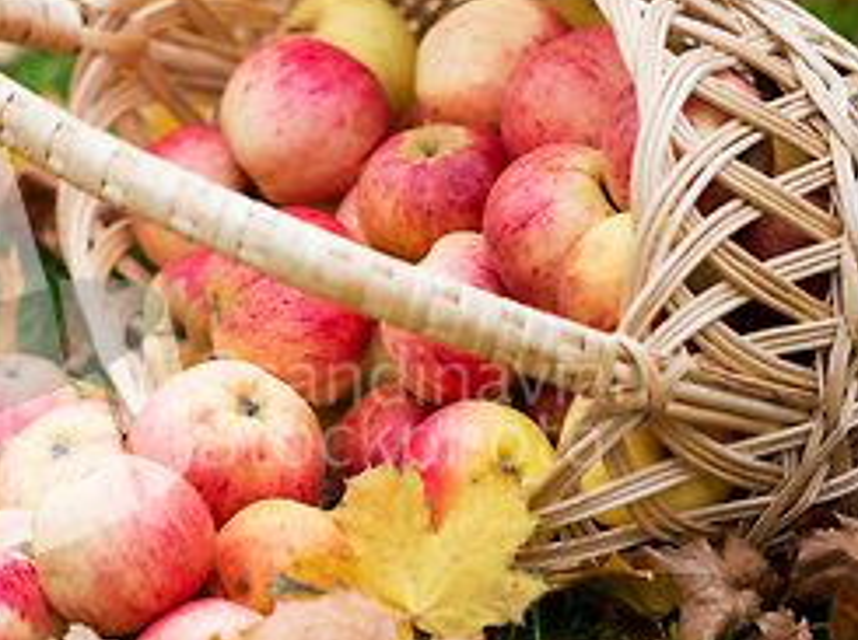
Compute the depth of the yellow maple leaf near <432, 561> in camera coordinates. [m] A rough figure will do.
0.57

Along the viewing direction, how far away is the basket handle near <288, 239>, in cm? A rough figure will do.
53

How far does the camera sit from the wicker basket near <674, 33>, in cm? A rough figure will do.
61

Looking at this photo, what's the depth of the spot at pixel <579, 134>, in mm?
651

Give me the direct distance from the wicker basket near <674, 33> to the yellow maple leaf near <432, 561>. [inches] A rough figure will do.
8

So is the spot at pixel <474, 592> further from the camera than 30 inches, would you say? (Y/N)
N.

